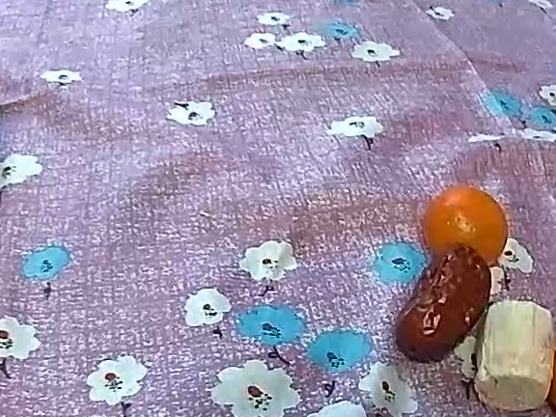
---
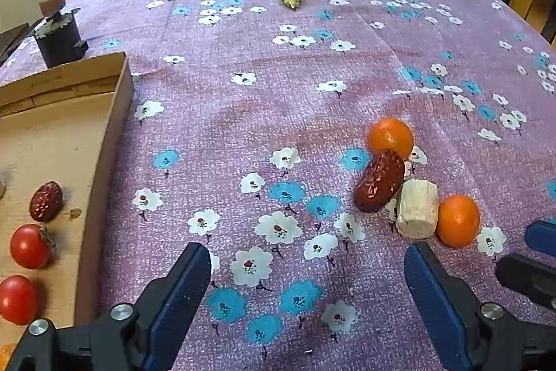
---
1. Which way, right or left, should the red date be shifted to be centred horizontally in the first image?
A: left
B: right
A
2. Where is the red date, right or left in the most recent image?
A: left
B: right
B
